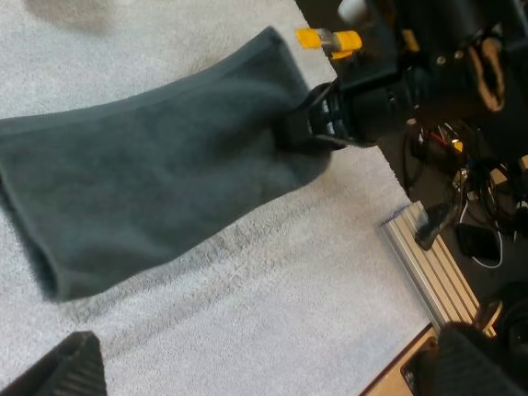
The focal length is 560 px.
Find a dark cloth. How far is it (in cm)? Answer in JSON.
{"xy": [116, 187], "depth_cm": 46.5}
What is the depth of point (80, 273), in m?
0.43
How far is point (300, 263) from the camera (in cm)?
56.7
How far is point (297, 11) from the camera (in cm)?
72.7
